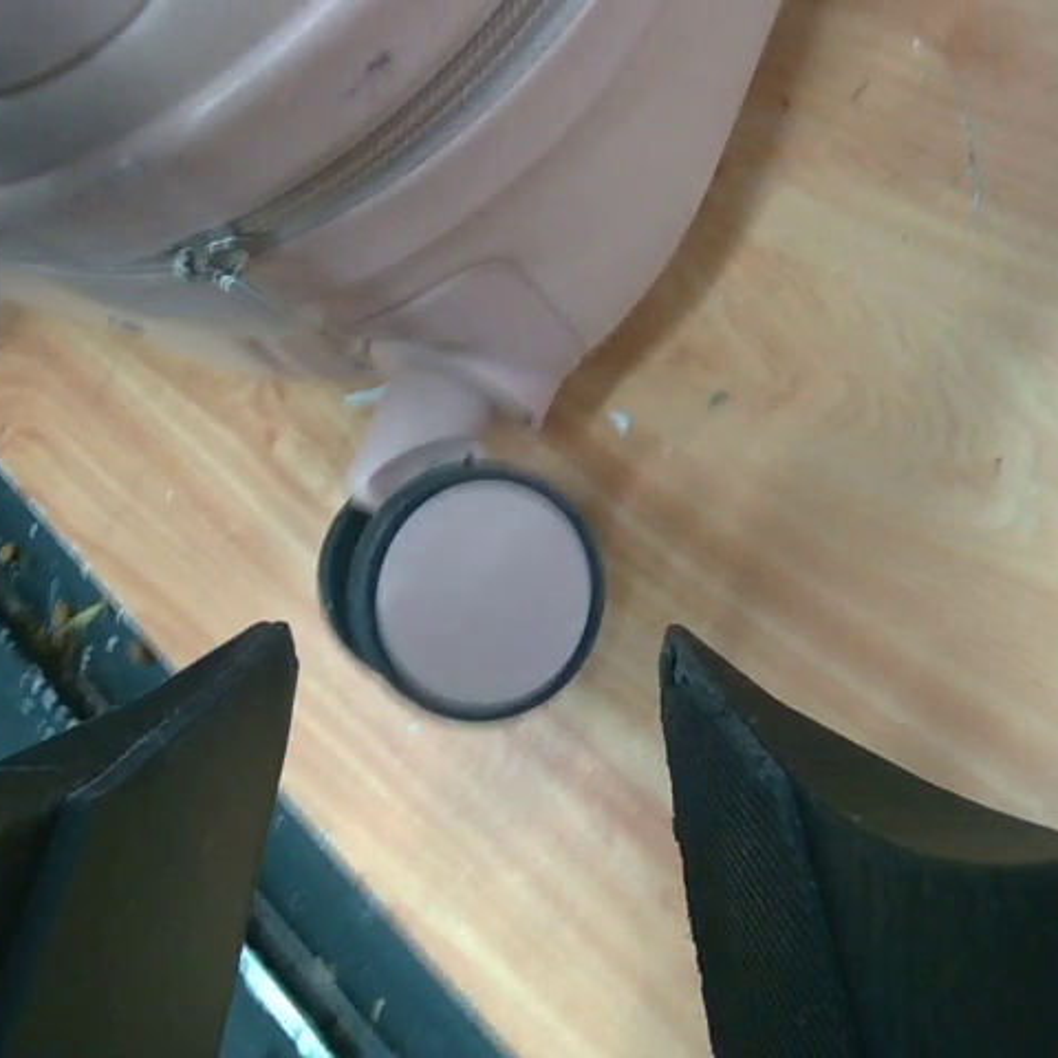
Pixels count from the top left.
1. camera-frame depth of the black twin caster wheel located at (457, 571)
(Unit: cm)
approx. 19.2 cm
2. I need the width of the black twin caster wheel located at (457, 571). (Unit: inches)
approx. 2.2 in
